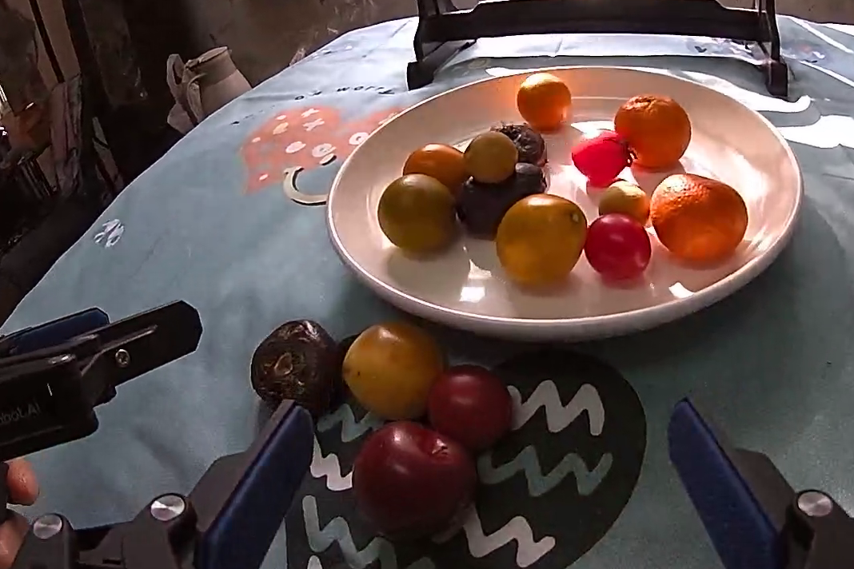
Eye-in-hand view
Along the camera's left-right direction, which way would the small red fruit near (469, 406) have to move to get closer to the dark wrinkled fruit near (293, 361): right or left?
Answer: left
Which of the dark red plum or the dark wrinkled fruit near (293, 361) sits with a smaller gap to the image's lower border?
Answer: the dark red plum
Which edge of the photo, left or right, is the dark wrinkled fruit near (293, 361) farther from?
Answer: right
